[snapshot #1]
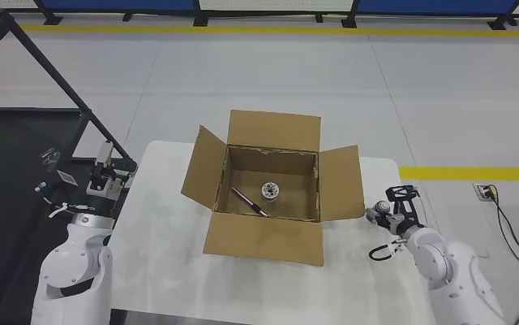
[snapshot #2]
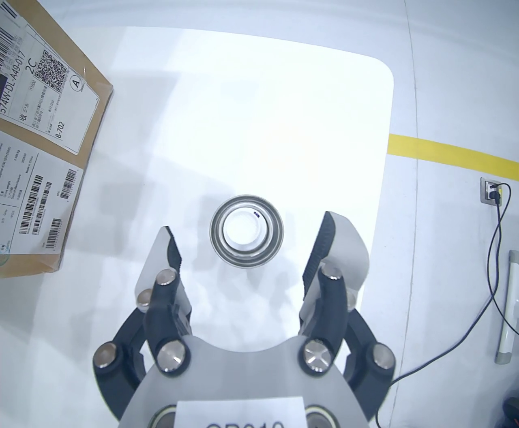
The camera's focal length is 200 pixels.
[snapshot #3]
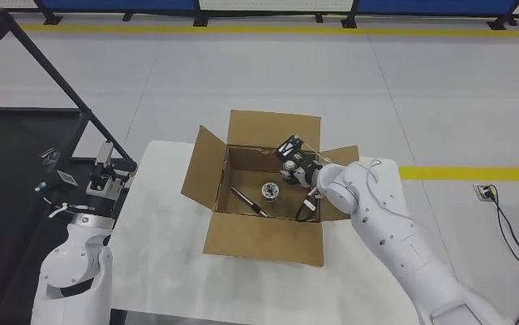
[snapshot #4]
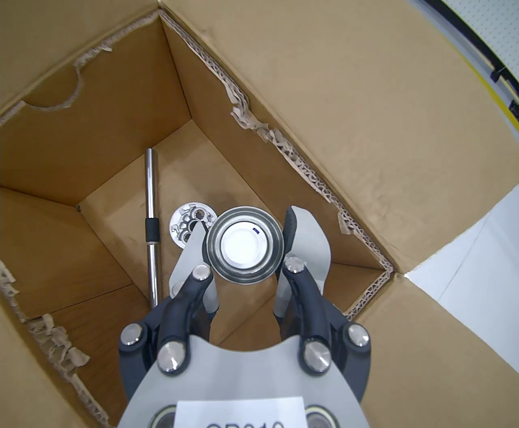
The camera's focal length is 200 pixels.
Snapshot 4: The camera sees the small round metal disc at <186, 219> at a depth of 23.4 cm.
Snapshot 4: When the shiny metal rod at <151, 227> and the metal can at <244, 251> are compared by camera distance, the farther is the shiny metal rod.
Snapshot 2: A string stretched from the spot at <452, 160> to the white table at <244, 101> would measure 110.9 cm.
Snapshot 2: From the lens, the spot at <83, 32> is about 26.1 cm away.
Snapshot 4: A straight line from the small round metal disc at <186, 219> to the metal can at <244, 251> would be 14.8 cm long.
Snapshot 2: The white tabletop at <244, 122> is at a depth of 22.9 cm.
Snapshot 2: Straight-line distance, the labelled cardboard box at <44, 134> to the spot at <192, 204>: 14.2 cm.
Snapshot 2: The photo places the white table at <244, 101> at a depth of 23.3 cm.
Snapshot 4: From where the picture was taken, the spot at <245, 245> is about 10.6 cm away.
